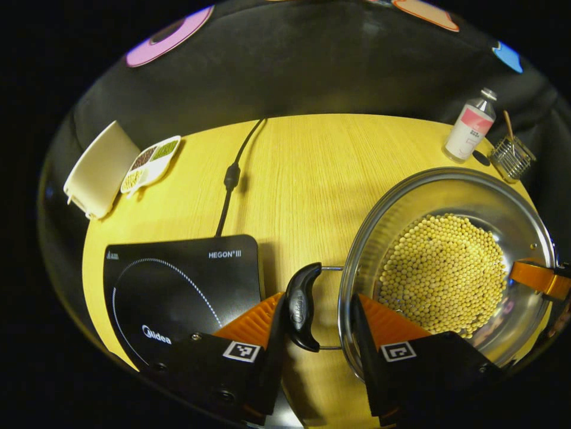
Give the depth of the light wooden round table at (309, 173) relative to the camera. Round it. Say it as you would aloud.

twenty-seven centimetres

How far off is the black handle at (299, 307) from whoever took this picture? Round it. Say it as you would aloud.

thirteen centimetres

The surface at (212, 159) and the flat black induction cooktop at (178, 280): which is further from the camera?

the surface at (212, 159)

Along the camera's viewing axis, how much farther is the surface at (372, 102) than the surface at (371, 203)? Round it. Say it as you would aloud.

nine centimetres

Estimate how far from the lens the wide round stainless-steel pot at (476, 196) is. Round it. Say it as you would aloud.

thirteen centimetres

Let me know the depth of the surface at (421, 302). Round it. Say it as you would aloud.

thirteen centimetres

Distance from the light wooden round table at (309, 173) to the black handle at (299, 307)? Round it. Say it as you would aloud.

twenty centimetres

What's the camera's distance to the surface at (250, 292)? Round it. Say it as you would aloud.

fourteen centimetres

